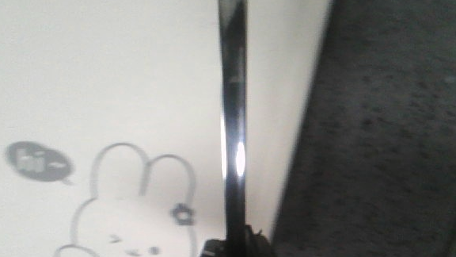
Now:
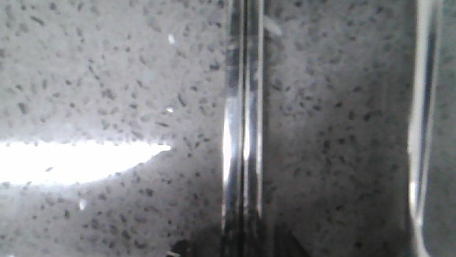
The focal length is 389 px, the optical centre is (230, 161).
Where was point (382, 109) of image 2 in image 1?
out of view
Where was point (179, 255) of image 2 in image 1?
on the gripper
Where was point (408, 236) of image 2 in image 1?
out of view
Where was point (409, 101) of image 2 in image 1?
out of view
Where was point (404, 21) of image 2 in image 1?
out of view
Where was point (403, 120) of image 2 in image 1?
out of view
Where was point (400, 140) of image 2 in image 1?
out of view
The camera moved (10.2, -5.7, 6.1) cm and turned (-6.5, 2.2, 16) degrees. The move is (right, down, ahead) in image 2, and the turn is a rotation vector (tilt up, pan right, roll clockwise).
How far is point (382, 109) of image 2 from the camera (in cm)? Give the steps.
Match in image 1: out of view, so can't triangulate
Depth ≈ 11.9 cm
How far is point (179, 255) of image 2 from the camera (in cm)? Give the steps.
Match in image 1: it moves with the camera, so can't triangulate
Depth ≈ 10.1 cm
